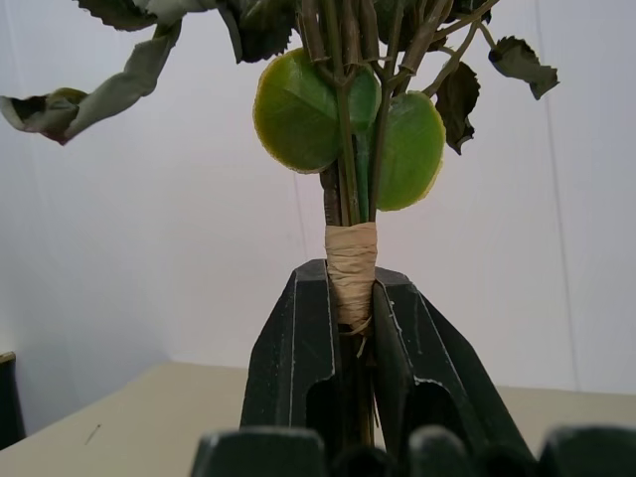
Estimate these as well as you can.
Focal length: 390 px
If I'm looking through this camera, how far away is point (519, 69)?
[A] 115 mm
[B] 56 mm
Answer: A
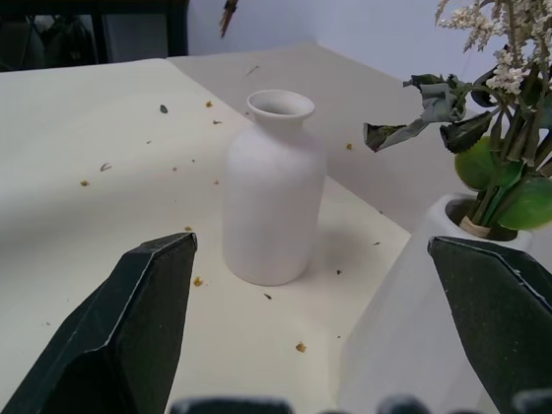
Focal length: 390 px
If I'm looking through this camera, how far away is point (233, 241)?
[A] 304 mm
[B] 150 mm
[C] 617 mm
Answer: A
